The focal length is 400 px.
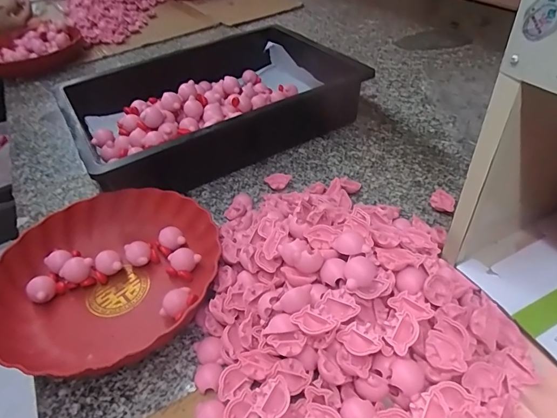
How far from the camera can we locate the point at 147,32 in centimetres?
104.8

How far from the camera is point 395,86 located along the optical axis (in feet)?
2.49

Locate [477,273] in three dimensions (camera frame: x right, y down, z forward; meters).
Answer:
(0.203, 0.066, 0.407)

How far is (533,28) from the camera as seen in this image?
26.9 cm

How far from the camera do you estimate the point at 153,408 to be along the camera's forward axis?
354mm

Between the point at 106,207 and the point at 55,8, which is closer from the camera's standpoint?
the point at 106,207

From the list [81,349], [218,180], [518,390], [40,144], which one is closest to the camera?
[518,390]

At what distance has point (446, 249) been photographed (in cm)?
43.3

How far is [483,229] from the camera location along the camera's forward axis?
16.42 inches

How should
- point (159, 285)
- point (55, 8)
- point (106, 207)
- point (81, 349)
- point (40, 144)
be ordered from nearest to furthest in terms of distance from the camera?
point (81, 349) → point (159, 285) → point (106, 207) → point (40, 144) → point (55, 8)

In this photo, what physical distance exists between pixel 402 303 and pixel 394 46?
0.71m

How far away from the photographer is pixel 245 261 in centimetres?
40.8

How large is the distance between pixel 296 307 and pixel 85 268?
25.3 cm

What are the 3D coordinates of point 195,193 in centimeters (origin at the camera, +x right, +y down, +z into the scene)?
(-11.9, -2.2, 57.0)

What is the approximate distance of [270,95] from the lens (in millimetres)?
693

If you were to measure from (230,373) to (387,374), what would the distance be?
0.13 metres

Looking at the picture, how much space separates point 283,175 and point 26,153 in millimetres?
448

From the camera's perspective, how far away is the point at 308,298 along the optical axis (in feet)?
1.16

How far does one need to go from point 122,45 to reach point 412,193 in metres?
0.82

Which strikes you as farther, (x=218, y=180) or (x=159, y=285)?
(x=218, y=180)

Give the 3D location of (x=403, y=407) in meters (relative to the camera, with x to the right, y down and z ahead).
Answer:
(0.100, 0.159, 0.321)

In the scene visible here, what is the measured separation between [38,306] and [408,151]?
0.53 metres

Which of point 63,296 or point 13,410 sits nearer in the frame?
point 63,296
